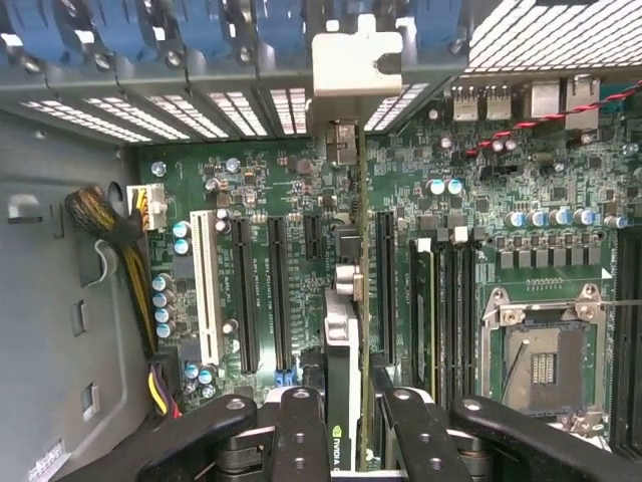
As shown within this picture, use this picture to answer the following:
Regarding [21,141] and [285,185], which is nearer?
[21,141]

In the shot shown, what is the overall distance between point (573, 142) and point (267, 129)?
173 mm

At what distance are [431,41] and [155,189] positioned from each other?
0.523 ft

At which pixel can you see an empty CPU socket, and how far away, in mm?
(543, 368), 239 mm

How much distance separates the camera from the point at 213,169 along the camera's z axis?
8.84 inches

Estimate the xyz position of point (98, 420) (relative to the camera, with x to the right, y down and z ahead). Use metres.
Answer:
(-0.103, 0.081, 0.182)

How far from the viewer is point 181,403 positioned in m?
0.228

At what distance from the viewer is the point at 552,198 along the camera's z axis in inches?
9.07

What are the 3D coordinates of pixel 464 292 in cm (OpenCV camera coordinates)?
(8.5, 2.8, 23.3)

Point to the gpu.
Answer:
(341, 340)

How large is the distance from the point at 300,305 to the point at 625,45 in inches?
7.68

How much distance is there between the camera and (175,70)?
0.375 feet

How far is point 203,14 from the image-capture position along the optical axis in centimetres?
10.0

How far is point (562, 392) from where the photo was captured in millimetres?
241

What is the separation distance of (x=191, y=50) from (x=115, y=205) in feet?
0.415

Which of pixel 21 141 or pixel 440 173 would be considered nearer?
pixel 21 141

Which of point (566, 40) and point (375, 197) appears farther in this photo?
point (375, 197)

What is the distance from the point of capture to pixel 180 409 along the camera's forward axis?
22.7 cm

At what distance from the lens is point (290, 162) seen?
0.224 meters

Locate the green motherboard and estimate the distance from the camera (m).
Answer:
(292, 180), 0.226 m
